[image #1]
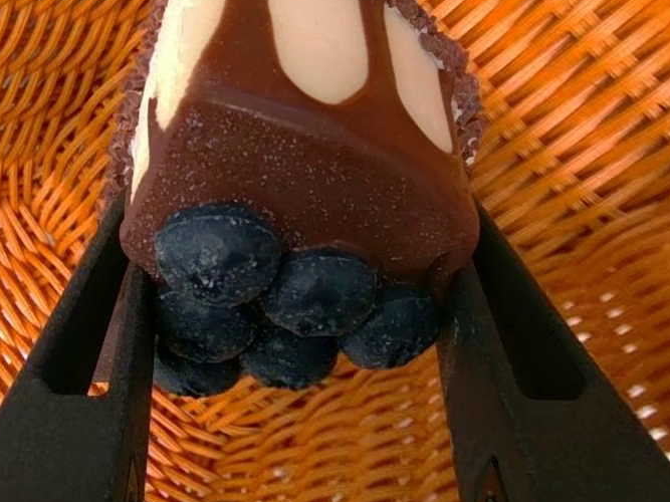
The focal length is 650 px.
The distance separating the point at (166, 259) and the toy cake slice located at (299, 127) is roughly 0.028 m.
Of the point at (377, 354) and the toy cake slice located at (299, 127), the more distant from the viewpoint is the point at (377, 354).
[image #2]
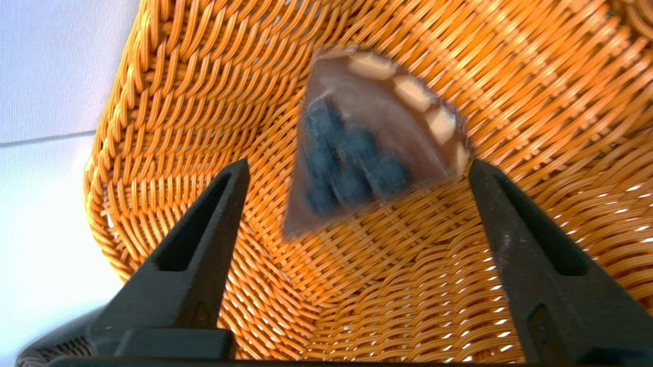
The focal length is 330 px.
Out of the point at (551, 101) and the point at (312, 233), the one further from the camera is the point at (312, 233).
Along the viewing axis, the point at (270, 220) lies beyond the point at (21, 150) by 0.086 m.
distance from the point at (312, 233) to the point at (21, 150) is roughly 0.156 m
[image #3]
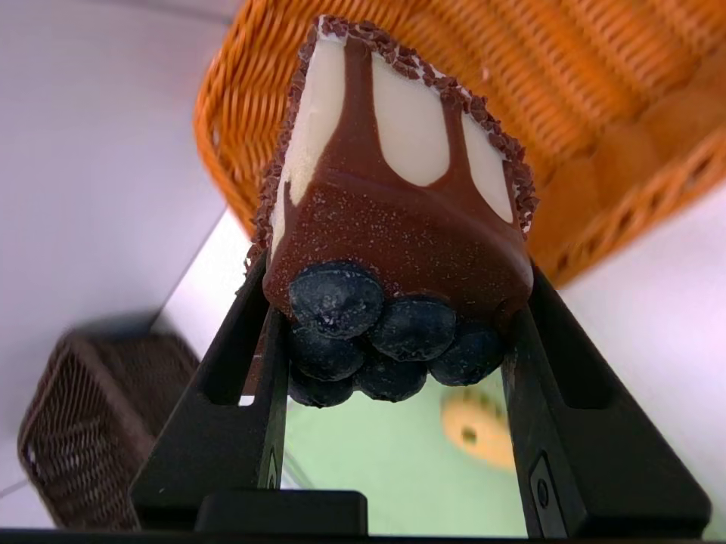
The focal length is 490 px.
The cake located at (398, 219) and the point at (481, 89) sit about 0.206 m from each other.
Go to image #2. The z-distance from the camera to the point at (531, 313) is 0.078 m.
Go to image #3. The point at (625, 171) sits 0.200 m from the camera.
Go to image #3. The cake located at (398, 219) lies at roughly 0.091 m from the camera.
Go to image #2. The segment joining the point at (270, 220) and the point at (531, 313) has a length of 0.184 m.
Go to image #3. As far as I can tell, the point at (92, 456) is 0.592 m from the camera.
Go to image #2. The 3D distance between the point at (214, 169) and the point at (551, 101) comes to 0.198 m.
